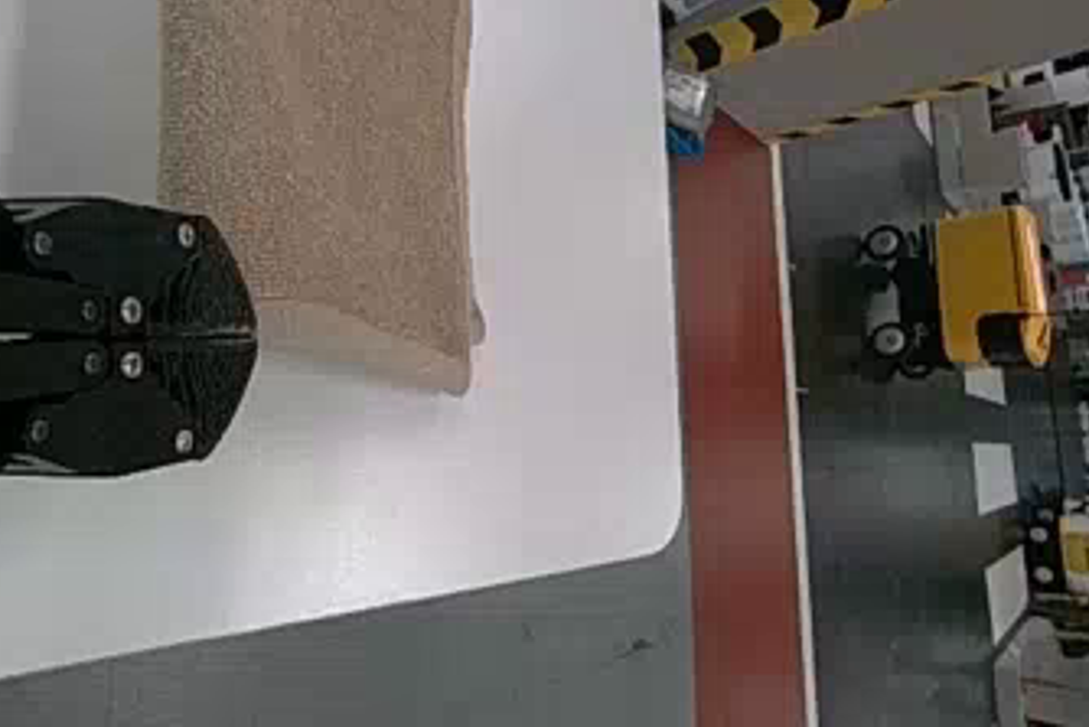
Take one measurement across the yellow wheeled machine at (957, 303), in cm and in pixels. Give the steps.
Real size: about 71.4 cm
Edge pixels: (951, 221), (962, 364)
Size in pixels = sqrt((962 - 951)^2 + (364 - 221)^2) = 143 px
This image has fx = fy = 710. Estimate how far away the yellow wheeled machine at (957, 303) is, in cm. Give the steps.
Depth = focal length * real size / size in pixels = 710 * 71.4 / 143 = 354.5 cm
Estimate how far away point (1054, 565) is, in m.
6.865
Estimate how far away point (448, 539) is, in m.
0.319
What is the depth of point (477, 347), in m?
0.348
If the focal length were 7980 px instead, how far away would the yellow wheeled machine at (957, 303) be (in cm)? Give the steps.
Depth = focal length * real size / size in pixels = 7980 * 71.4 / 143 = 3984.4 cm
